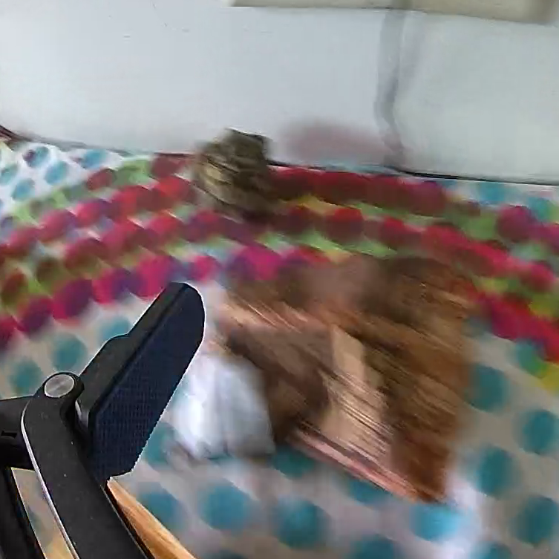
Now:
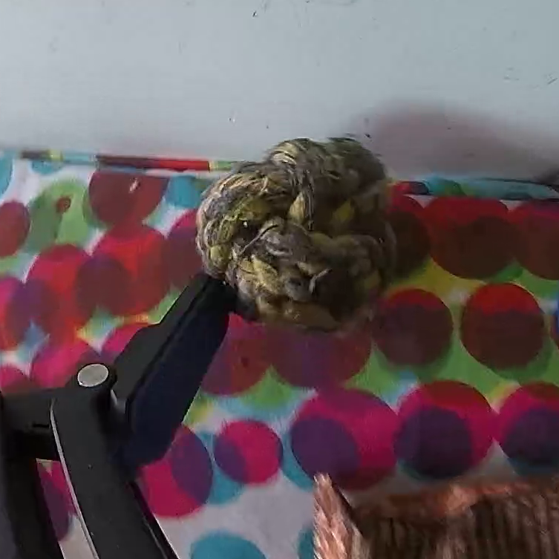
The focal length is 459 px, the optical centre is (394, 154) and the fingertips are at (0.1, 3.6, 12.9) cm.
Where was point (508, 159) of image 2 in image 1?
[359, 150]
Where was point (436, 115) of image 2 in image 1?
[314, 122]
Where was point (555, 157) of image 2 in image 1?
[385, 147]
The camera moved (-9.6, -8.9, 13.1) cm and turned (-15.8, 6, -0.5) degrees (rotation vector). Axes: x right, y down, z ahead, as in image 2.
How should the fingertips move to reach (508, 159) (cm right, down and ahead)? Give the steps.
Same point in image 1: (359, 150)
Lens distortion: small
Corrected for the turn = (359, 150) rotated by (15.8, -6, 0.5) degrees = (308, 18)
Disparity in x = 308 − 508 = -200 px
Pixels from centre = 308 − 394 = -86 px
Depth = (focal length × move right − pixels from centre × move ahead) ÷ disparity = (459 × (-9.6) − (-86) × 13.1) ÷ (-200) = (-4406.4 − (-1126.6)) ÷ (-200) = -3279.8 ÷ (-200) = 16.4 cm
Right of the camera = (x − centre x) × depth ÷ focal length = (508 − 394) × 16.4 ÷ 459 = 4.1 cm
Down from the camera = (y − centre y) × depth ÷ focal length = (159 − 154) × 16.4 ÷ 459 = 0.2 cm
Offset = (right, down, depth) − fingertips = (4.1, 0.2, 16.4) − (0.1, 3.6, 12.9) = (4.0, -3.4, 3.5) cm
Between the fingers? no
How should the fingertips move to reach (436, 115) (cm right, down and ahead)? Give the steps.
Same point in image 1: (314, 122)
Lens distortion: small
Corrected for the turn = (314, 122) rotated by (15.8, -6, 0.5) degrees = (257, -15)
Disparity in x = 257 − 436 = -179 px
Pixels from centre = 257 − 394 = -137 px
Depth = (focal length × move right − pixels from centre × move ahead) ÷ disparity = (459 × (-9.6) − (-137) × 13.1) ÷ (-179) = (-4406.4 − (-1794.7)) ÷ (-179) = -2611.7 ÷ (-179) = 14.6 cm
Right of the camera = (x − centre x) × depth ÷ focal length = (436 − 394) × 14.6 ÷ 459 = 1.3 cm
Down from the camera = (y − centre y) × depth ÷ focal length = (115 − 154) × 14.6 ÷ 459 = -1.2 cm
Offset = (right, down, depth) − fingertips = (1.3, -1.2, 14.6) − (0.1, 3.6, 12.9) = (1.2, -4.8, 1.7) cm
Between the fingers? no
